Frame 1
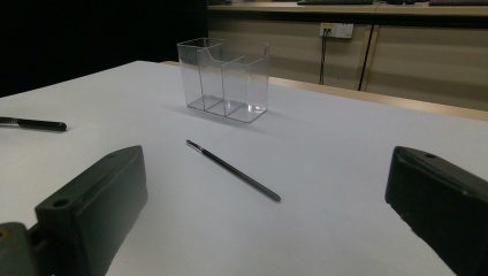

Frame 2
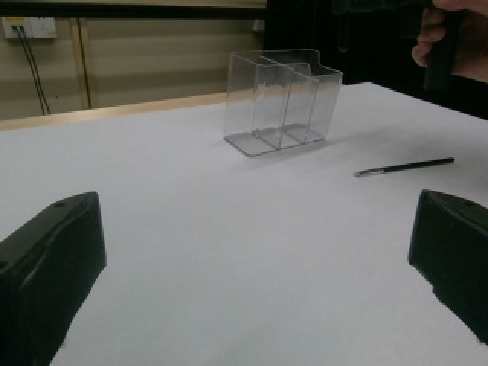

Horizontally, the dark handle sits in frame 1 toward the left.
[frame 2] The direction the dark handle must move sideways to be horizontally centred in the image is left.
